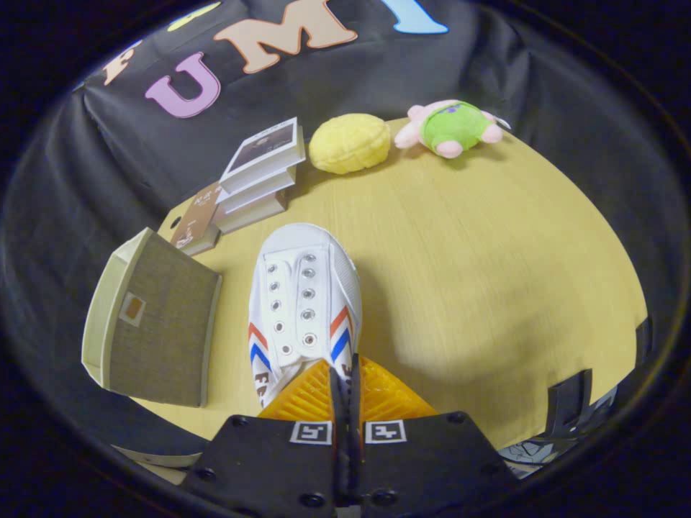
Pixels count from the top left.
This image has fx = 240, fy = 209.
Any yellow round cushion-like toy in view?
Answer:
Yes
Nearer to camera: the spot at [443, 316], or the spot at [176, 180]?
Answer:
The spot at [443, 316]
